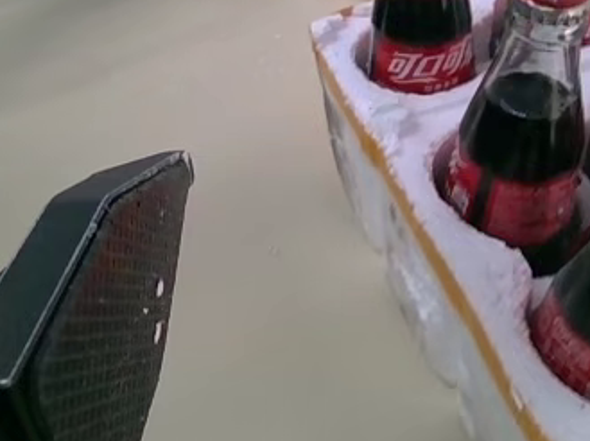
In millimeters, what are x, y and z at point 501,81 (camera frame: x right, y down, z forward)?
(70, -47, 235)

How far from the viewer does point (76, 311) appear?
68mm

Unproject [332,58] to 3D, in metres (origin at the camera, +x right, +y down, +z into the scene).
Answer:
(0.018, -0.077, 0.330)

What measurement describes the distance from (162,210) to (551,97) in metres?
0.177

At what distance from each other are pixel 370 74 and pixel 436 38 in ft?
0.134

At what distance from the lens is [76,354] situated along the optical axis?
0.220 feet

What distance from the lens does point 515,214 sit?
25.5 cm

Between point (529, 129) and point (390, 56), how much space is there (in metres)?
0.094

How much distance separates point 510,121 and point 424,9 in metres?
0.081

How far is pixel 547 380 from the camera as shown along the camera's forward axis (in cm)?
21.9

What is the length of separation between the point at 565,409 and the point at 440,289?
2.58 inches

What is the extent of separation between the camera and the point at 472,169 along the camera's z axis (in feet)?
0.841

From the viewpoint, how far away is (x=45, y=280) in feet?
0.222

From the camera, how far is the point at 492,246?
0.825 feet

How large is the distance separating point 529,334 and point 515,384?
0.070 ft

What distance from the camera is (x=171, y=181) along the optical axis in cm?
9.4

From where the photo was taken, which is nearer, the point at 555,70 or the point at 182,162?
the point at 182,162

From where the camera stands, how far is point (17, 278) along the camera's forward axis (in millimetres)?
69

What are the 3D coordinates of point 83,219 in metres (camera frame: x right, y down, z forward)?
(-0.022, 0.000, 0.075)

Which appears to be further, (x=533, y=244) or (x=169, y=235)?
(x=533, y=244)
